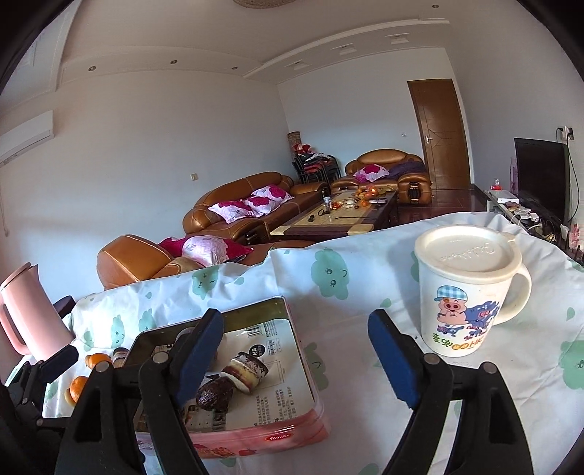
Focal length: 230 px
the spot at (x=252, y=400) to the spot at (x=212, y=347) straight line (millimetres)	119
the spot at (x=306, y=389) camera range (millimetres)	170
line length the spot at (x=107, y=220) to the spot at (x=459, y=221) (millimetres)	2667
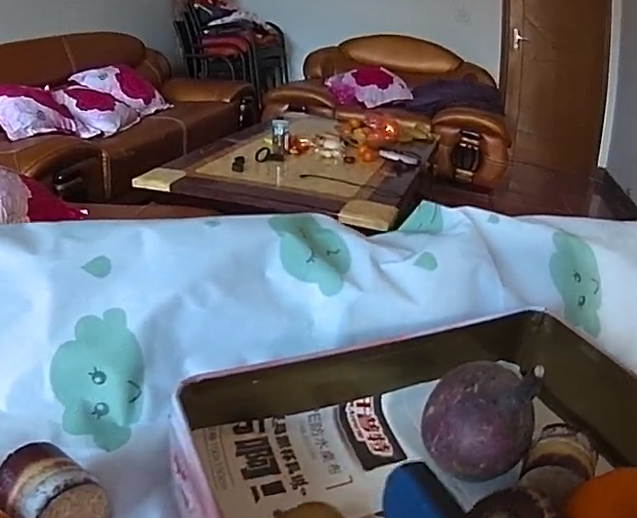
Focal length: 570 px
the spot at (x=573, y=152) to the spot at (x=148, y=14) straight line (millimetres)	3472
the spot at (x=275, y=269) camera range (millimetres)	279
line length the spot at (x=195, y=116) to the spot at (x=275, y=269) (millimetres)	2874
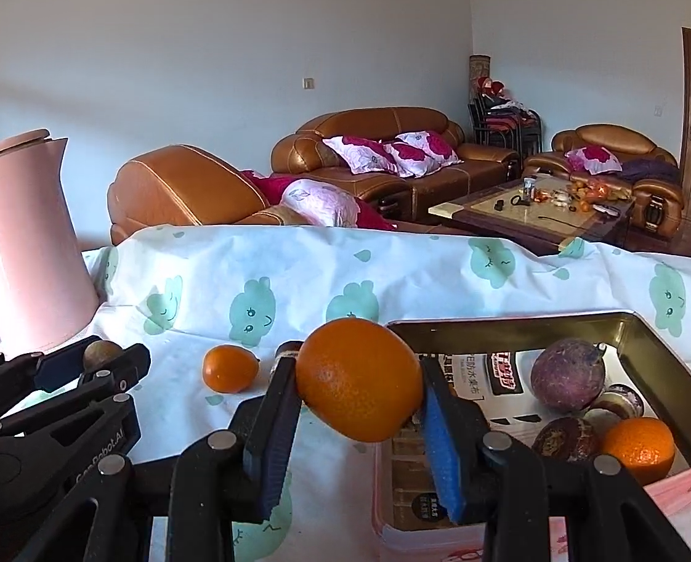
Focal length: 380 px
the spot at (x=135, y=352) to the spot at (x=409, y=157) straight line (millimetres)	2678
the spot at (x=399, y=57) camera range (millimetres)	3161
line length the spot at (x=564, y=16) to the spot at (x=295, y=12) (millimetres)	3031
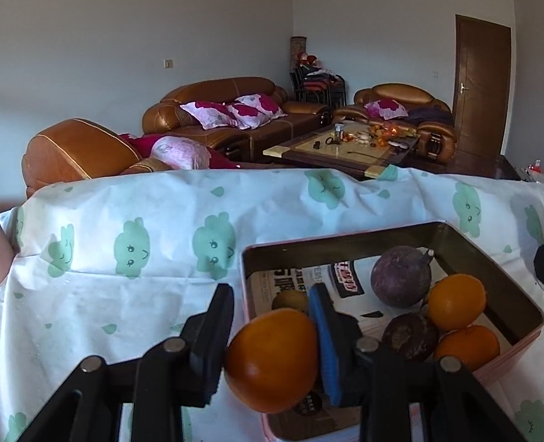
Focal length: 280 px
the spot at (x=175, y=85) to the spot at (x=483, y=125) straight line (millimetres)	4180
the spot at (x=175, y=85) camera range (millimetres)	2553
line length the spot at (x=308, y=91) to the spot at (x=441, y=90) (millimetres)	2005
